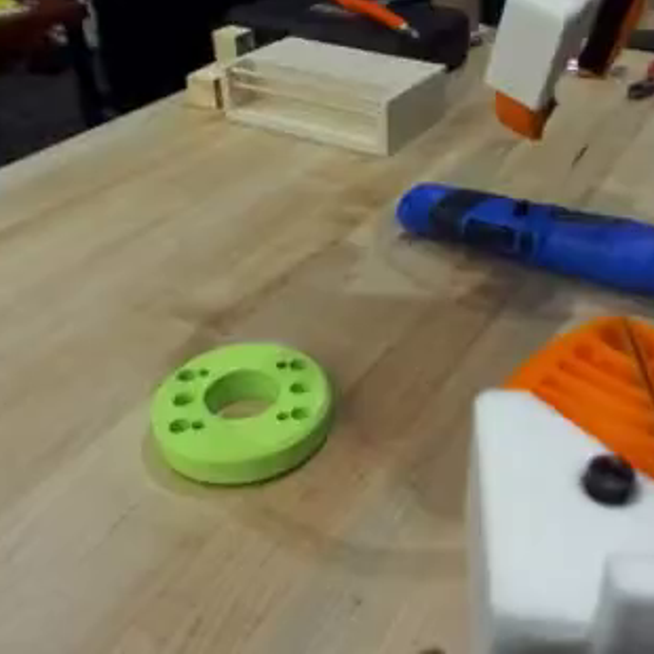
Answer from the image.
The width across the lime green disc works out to 3 in.
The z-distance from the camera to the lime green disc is 16 in.
